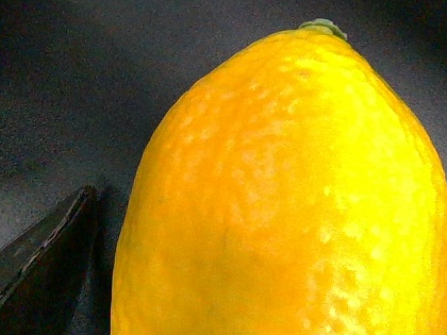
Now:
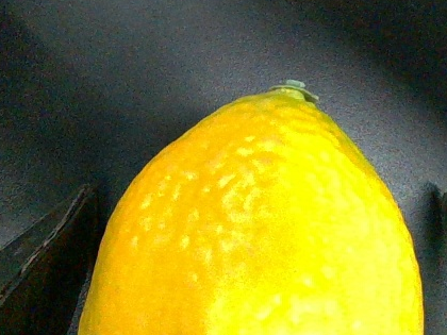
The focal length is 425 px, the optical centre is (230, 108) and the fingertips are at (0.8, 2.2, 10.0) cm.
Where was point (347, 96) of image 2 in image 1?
[372, 56]
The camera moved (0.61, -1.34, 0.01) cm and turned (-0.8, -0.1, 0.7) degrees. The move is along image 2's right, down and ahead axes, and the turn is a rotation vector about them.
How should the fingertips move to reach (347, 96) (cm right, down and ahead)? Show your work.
Match in image 1: (372, 56)
Lens distortion: small
With the camera's turn undone = (372, 56) rotated by (0.8, 0.1, -0.7) degrees = (372, 48)
Parallax in y = 48 − 96 = -48 px
Pixels from centre = 48 − 108 = -60 px
Depth = (focal length × move down − pixels from centre × move ahead) / parallax = (425 × (-1.34) − (-60) × 0.01) / (-48) = (-569.5 − (-0.6)) / (-48) = -568.9 / (-48) = 11.9 cm
Right of the camera = (x − centre x) × depth / focal length = (347 − 230) × 11.9 / 425 = 3.3 cm
Down from the camera = (y − centre y) × depth / focal length = (96 − 108) × 11.9 / 425 = -0.3 cm
Offset = (right, down, depth) − fingertips = (3.3, -0.3, 11.9) − (0.8, 2.2, 10.0) = (2.5, -2.5, 1.9) cm
Between the fingers? no
